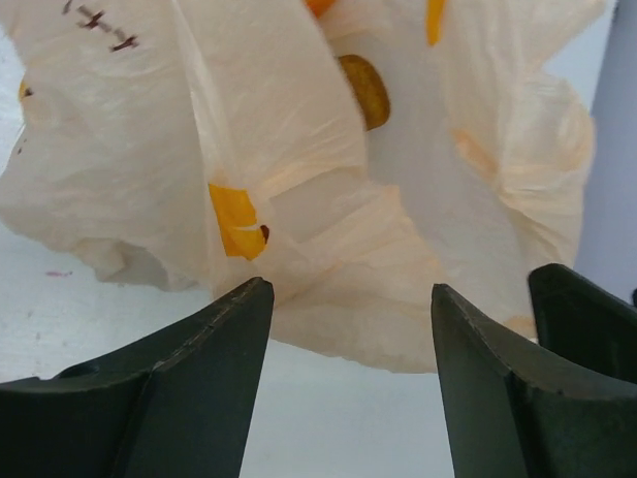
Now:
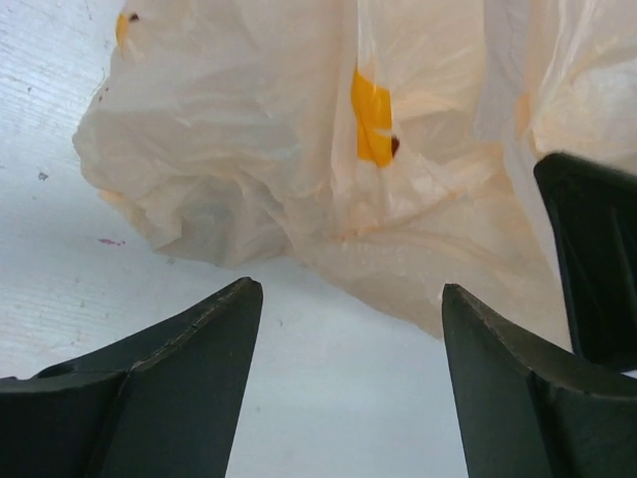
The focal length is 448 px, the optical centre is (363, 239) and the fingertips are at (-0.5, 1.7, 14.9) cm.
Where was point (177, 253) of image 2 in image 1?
[123, 281]
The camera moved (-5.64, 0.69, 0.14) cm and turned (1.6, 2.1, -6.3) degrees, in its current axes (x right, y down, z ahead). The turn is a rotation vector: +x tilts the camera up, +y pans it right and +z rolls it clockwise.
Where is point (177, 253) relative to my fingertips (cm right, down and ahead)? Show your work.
Match in image 1: (123, 281)
Lens distortion: small
With the camera's turn undone = (123, 281) rotated by (-1.6, -2.1, 6.3) degrees = (97, 266)
Parallax in x = 97 - 177 = -80 px
Pixels from centre = 97 - 363 = -266 px
Depth = (focal length * move right - pixels from centre * move ahead) / parallax = (448 * (-5.64) - (-266) * 0.14) / (-80) = (-2526.72 - (-37.24)) / (-80) = -2489.48 / (-80) = 31.1 cm
Right of the camera = (x - centre x) * depth / focal length = (177 - 363) * 31.1 / 448 = -12.9 cm
Down from the camera = (y - centre y) * depth / focal length = (253 - 239) * 31.1 / 448 = 1.0 cm
From the fingertips = (right, down, depth) - fingertips = (-12.9, 1.0, 31.1) - (-0.5, 1.7, 14.9) = (-12.4, -0.7, 16.2) cm
Between the fingers? no
